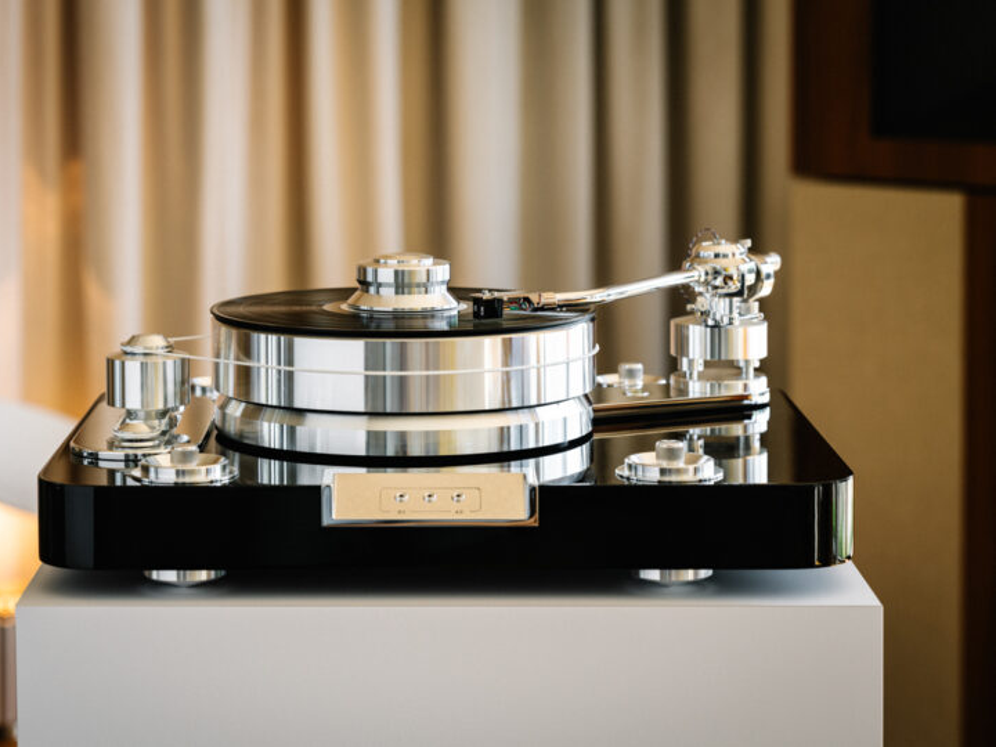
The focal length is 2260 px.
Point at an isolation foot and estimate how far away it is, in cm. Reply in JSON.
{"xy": [184, 576], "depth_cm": 162.9}
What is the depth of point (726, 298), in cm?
188.3
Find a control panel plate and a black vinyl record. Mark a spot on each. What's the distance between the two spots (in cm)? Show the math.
Control panel plate: pixel (428, 498), depth: about 159.6 cm
Black vinyl record: pixel (360, 324), depth: about 171.4 cm
Gap across the image: about 13.6 cm
Depth gap = 171.4 - 159.6 = 11.8 cm
Straight-line distance = sqrt(gap across the image^2 + depth gap^2) = sqrt(13.6^2 + 11.8^2) = 18.0 cm
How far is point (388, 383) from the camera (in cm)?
166.7
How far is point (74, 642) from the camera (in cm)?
160.6
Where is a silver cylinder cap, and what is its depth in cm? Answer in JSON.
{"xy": [403, 285], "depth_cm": 177.9}
